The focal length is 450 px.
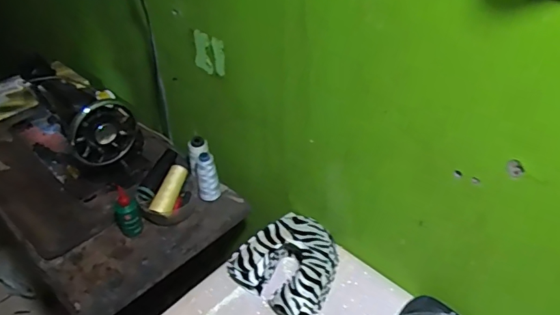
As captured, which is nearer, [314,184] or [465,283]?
[465,283]

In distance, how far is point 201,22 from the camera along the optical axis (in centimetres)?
88.3

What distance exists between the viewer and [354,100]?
0.672 meters

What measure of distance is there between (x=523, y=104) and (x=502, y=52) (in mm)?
63

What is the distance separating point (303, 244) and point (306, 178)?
0.411 feet

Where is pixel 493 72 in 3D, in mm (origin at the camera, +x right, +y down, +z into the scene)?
(239, -95, 502)

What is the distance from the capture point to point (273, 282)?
809mm

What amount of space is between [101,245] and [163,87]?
1.314 ft

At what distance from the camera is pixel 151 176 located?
956mm

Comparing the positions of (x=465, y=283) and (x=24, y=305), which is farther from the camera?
(x=24, y=305)

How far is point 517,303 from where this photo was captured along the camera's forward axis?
67.0cm

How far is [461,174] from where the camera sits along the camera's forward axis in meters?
0.598

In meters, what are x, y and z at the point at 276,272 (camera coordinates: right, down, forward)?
(-0.007, 0.208, 0.815)

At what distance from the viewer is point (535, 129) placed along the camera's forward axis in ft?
1.656

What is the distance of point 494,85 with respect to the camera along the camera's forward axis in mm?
507

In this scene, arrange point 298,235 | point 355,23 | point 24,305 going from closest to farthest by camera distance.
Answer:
point 355,23 → point 298,235 → point 24,305

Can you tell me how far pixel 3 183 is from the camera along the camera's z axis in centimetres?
103.7

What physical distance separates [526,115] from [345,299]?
1.439ft

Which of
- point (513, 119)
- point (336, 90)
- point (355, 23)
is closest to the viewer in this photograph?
point (513, 119)

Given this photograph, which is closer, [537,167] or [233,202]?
[537,167]

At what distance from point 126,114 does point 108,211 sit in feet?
0.672

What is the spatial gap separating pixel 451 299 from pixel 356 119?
335 mm

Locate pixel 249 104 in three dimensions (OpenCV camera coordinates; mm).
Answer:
(-62, -107, 916)
